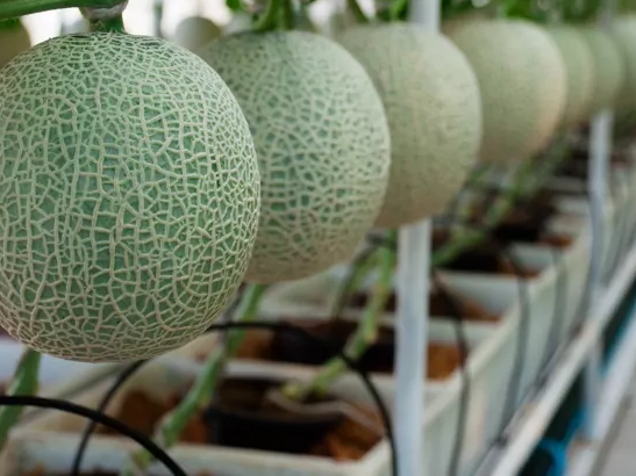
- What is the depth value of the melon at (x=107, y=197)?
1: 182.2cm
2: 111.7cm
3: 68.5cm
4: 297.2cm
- 3: 68.5cm
